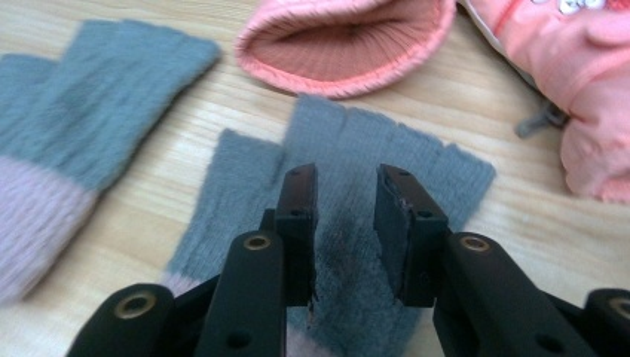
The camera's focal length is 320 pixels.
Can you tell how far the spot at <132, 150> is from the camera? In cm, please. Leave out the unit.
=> 15.0
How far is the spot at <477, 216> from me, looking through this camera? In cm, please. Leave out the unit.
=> 13.6
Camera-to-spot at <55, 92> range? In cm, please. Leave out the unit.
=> 16.0
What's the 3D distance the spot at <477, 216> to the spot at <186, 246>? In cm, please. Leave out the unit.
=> 12.4
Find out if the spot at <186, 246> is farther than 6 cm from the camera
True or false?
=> true
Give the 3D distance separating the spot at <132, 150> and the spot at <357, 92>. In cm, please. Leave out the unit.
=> 11.1
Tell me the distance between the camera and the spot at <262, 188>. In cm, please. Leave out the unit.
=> 13.3
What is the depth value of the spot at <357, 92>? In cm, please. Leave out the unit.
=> 16.2
